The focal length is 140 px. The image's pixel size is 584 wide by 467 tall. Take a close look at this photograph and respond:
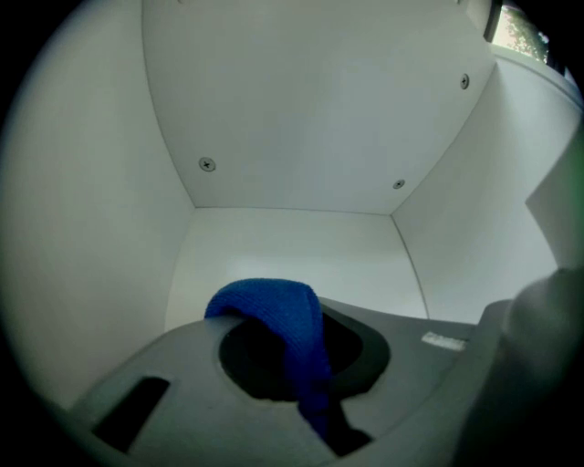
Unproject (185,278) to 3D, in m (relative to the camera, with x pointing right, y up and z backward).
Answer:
(-0.101, -0.042, -0.104)

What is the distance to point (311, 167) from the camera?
0.376 feet

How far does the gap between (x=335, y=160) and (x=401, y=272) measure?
15.0cm

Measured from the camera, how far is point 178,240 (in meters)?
0.111

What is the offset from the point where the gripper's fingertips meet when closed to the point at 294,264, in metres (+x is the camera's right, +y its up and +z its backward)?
(-0.009, 0.024, -0.020)

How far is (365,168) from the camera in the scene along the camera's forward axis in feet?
0.384

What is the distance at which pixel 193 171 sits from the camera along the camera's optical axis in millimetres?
101

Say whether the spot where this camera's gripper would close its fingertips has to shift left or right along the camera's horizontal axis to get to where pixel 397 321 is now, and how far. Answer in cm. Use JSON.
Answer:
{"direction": "right", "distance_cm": 4.9}

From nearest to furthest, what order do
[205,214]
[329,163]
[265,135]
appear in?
[265,135]
[329,163]
[205,214]

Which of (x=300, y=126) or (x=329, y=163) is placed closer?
(x=300, y=126)

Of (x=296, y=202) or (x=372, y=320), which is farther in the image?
(x=296, y=202)

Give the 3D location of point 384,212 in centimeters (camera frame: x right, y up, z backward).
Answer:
(13.0, 3.0, -17.9)

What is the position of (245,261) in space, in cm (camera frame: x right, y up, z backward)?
(-4.6, -2.7, -12.3)

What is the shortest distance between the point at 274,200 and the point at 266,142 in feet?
0.202

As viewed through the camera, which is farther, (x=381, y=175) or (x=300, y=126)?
(x=381, y=175)

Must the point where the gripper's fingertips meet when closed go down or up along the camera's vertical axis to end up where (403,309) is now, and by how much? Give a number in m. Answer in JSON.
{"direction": "down", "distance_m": 0.032}

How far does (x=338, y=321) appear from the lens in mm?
74

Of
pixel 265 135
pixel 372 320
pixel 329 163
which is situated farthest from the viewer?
pixel 329 163

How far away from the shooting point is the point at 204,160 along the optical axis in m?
0.095

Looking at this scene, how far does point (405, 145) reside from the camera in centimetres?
9.4

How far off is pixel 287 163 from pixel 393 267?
0.164 meters

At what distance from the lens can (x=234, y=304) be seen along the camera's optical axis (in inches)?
2.99

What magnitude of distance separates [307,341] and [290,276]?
58mm

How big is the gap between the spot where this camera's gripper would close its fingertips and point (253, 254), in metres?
0.061

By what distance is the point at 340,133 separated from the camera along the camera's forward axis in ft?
0.293

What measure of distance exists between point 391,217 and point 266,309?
210 mm

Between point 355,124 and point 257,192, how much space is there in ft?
0.345
